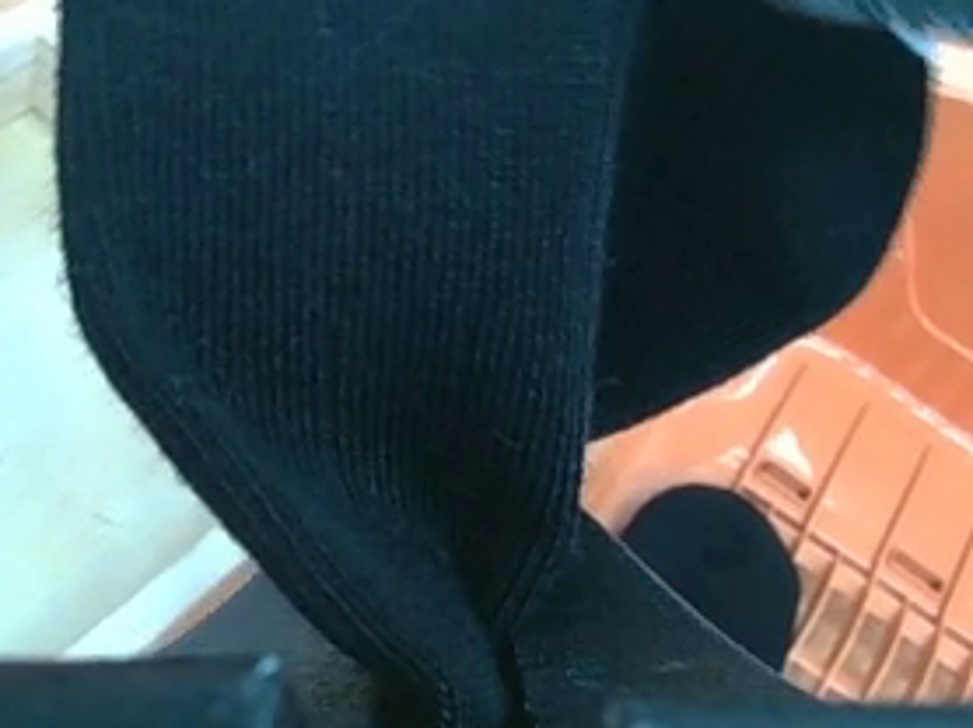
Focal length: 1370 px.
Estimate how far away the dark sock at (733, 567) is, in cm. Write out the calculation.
True span: about 6.9 cm
Edge pixels: (658, 496), (796, 626)
Span in the image = sqrt((796 - 658)^2 + (626 - 496)^2) = 190 px
Depth = focal length * true span / span in the image = 1370 * 6.9 / 190 = 49.8 cm
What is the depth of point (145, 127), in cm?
8.1
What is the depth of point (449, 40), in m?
0.085
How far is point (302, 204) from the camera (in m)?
0.085
